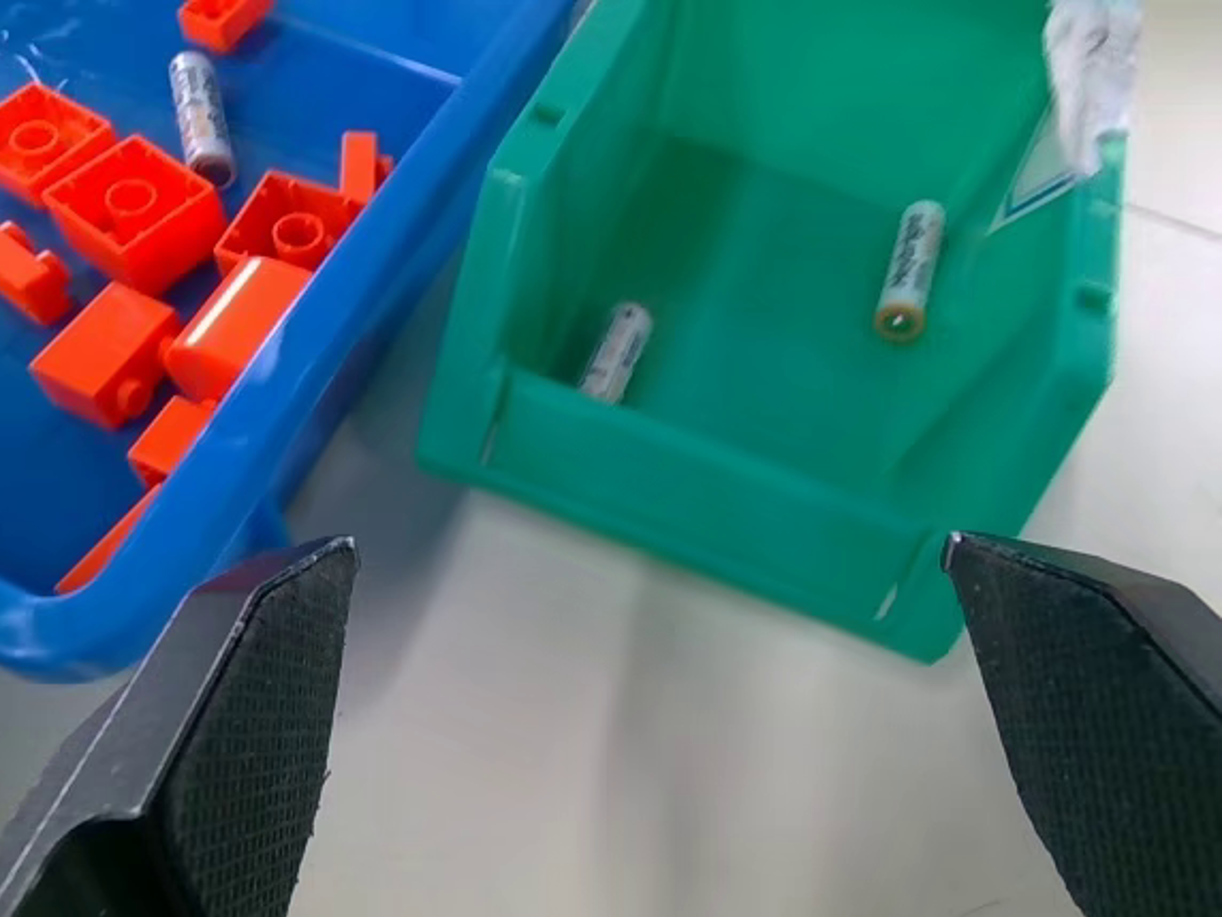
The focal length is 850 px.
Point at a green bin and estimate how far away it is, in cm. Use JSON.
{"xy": [691, 482], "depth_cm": 19.3}
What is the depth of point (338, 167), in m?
0.250
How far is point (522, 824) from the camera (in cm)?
17.4
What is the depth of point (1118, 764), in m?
0.071
